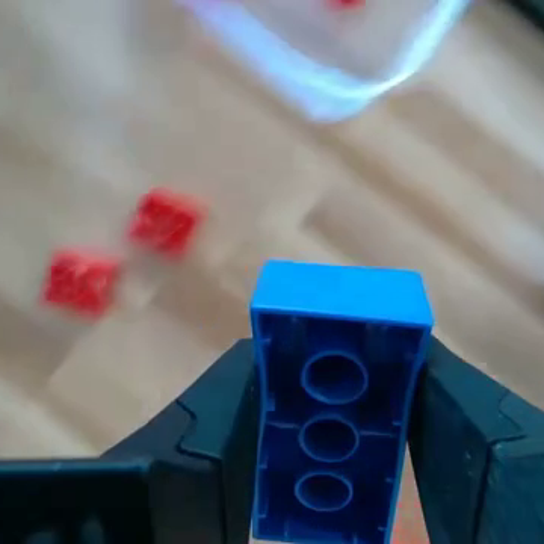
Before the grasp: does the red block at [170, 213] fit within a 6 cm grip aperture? yep
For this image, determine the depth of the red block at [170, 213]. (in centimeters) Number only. 28.1
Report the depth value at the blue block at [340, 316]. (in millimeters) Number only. 82
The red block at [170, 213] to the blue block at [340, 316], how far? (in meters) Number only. 0.216
